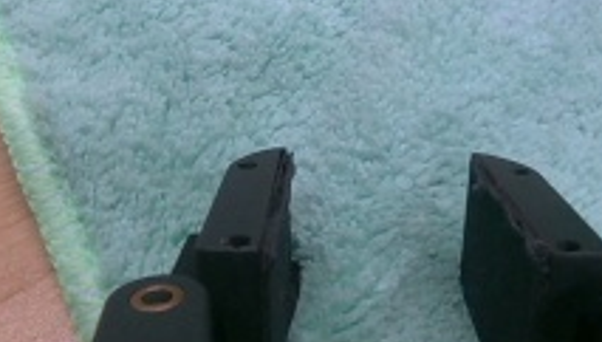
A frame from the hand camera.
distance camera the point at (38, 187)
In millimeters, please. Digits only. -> 104
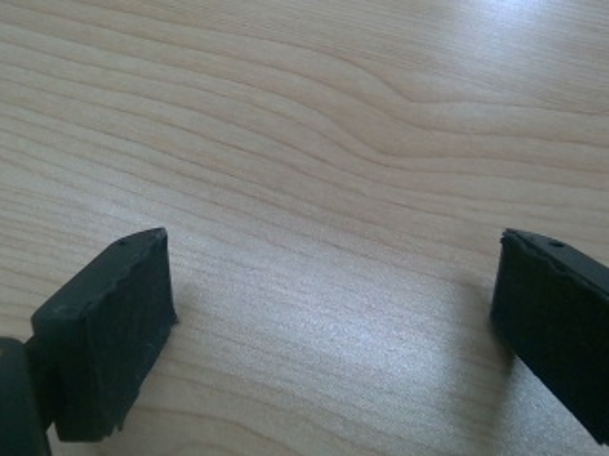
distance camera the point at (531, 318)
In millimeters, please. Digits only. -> 78
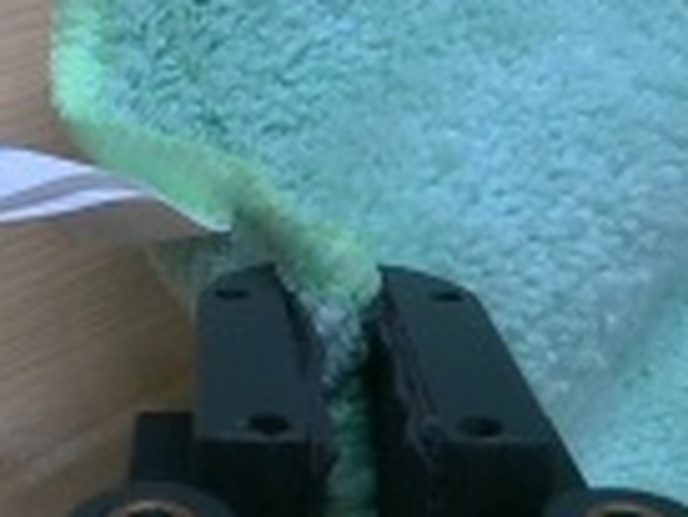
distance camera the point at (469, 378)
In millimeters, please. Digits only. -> 90
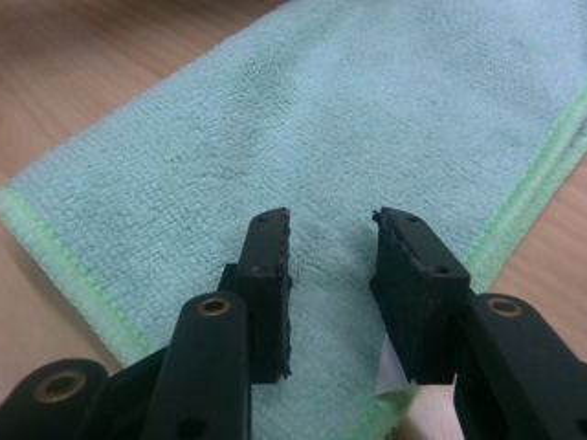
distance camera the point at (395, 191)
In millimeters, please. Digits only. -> 113
